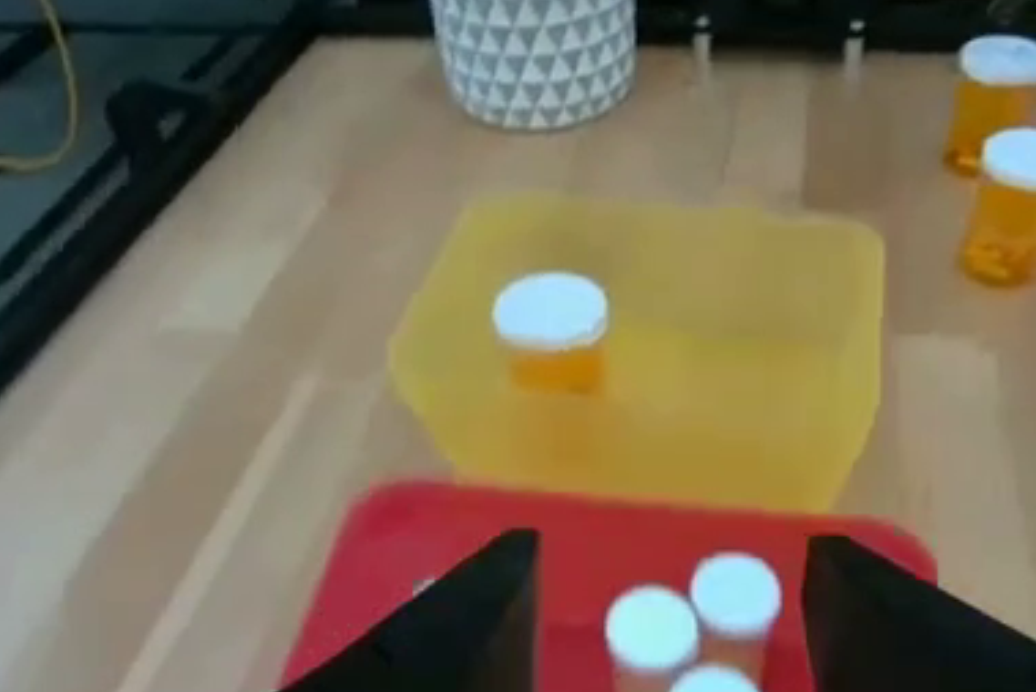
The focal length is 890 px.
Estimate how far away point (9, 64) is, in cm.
254.3
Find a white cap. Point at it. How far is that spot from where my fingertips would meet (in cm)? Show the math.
Where the fingertips would meet: at (677, 579), depth ~ 11.0 cm
White cap: at (548, 315), depth ~ 34.8 cm
Ahead = object depth - fingertip depth = 34.8 - 11.0 = 23.8 cm
Right of the fingertips ~ -2.9 cm
Down from the fingertips ~ -6.2 cm
Straight-line distance = sqrt(ahead**2 + right**2 + down**2) = sqrt(23.8**2 + (-2.9)**2 + (-6.2)**2) = 24.8 cm
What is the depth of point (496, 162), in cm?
55.9
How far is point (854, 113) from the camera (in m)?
0.579
